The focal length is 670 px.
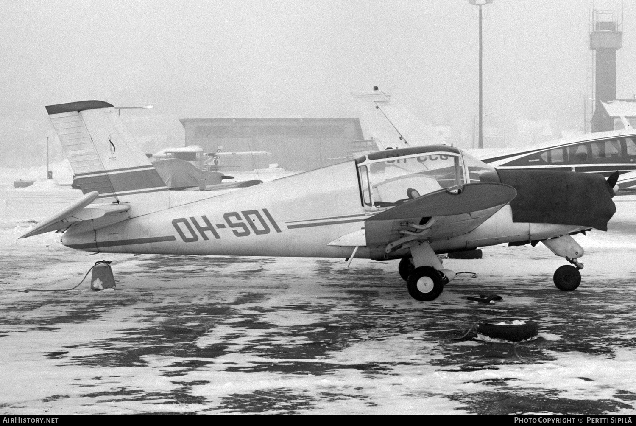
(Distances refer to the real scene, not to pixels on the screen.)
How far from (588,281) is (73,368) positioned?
737 centimetres

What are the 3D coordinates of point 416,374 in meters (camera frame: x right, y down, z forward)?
(0.72, 1.18, 4.92)

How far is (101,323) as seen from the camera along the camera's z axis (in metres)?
6.97

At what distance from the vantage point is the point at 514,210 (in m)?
8.51

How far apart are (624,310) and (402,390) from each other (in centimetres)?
407

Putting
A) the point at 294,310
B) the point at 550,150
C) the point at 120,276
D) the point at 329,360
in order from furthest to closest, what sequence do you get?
the point at 550,150 → the point at 120,276 → the point at 294,310 → the point at 329,360

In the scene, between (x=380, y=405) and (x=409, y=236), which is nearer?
(x=380, y=405)

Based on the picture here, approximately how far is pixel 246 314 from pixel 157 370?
2424 millimetres

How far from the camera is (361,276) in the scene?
1060 cm

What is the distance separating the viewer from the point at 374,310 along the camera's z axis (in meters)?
7.63

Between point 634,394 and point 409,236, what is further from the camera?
point 409,236

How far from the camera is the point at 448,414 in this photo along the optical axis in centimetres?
400

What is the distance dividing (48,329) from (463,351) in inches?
158

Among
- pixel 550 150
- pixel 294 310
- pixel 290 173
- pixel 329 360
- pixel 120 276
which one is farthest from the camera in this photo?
pixel 290 173

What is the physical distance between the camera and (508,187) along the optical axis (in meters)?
7.51

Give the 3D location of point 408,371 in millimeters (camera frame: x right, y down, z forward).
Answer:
(678, 1181, 5023)

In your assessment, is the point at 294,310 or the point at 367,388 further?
the point at 294,310

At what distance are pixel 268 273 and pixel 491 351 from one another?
5785 mm

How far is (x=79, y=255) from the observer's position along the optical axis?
13367 mm

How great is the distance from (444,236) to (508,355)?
319 centimetres

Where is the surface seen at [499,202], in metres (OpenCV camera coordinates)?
(2.05, -0.12, 7.63)

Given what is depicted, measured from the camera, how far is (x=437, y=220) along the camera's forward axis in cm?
808

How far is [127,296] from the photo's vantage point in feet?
28.5
